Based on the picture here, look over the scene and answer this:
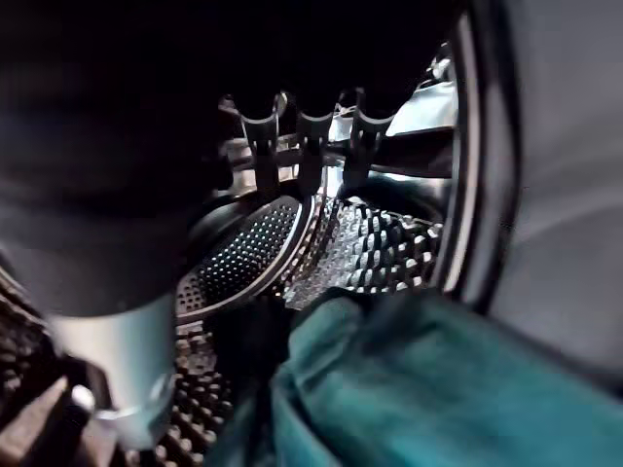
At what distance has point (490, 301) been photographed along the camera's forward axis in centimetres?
13.6

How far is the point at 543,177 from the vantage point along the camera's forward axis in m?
0.119

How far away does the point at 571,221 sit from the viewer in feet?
0.373

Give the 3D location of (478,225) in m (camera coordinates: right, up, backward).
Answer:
(0.075, 0.011, -0.132)

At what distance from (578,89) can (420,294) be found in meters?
0.095

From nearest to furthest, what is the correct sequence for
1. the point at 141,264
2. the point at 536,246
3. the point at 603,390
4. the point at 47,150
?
1. the point at 47,150
2. the point at 141,264
3. the point at 603,390
4. the point at 536,246

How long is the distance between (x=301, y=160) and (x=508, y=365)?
117 millimetres

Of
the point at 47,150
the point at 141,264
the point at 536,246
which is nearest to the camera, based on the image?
the point at 47,150

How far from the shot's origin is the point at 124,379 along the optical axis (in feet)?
0.316

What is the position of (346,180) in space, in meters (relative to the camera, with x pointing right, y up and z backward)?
(0.020, 0.033, -0.144)

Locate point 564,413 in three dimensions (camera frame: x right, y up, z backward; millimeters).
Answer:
(82, -51, -95)

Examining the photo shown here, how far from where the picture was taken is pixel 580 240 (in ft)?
0.364

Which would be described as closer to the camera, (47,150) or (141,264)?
(47,150)

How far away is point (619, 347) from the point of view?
102 millimetres

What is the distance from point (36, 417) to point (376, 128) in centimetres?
16.2

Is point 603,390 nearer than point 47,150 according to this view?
No

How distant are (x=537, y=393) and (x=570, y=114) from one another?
9.8 cm

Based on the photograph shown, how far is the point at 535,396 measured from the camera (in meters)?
0.102

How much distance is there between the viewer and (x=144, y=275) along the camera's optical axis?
0.247 feet

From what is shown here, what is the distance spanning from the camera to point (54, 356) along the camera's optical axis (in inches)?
4.93

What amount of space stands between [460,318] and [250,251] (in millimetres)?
455

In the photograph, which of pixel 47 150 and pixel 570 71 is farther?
pixel 570 71

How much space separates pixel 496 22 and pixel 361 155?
0.063 metres
